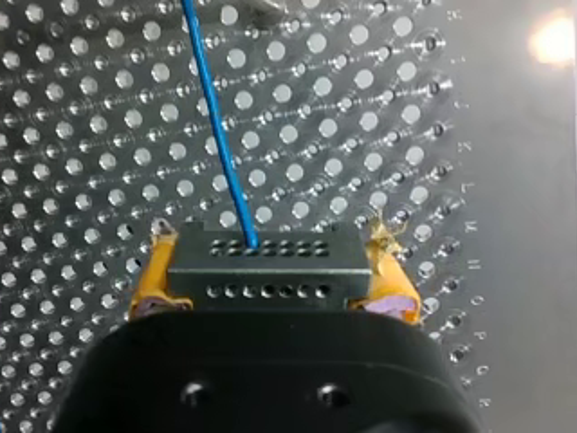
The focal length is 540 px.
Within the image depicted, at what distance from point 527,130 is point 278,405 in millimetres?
232

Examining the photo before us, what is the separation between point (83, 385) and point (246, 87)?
0.216 meters

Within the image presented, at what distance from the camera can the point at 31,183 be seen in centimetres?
30.1

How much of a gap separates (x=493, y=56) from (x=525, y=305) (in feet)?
0.414

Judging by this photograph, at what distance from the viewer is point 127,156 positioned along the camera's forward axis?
0.290m

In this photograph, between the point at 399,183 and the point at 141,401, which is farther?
the point at 399,183

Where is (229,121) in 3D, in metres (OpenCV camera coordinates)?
(-0.031, -0.049, 0.280)

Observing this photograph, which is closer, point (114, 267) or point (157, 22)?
point (157, 22)

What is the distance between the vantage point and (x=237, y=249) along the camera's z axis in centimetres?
12.3

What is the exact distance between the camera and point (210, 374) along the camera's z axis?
0.246 feet

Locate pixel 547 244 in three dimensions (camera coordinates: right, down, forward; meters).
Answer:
(0.128, 0.014, 0.274)

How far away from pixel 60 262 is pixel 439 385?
0.923 ft

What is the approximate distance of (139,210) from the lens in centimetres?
30.0

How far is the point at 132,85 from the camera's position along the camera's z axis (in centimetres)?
28.0

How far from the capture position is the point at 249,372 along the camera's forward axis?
7.5 cm

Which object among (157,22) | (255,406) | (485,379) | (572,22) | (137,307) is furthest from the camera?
(485,379)

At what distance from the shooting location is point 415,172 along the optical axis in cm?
27.4

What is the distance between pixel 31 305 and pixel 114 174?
4.02 inches

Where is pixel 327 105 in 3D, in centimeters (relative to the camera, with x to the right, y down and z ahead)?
(1.9, -5.5, 27.1)

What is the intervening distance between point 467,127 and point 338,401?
0.218 metres

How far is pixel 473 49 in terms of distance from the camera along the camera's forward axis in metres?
0.256

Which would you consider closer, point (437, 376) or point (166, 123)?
point (437, 376)

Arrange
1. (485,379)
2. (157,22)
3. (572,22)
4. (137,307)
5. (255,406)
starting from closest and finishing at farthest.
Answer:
(255,406), (137,307), (572,22), (157,22), (485,379)
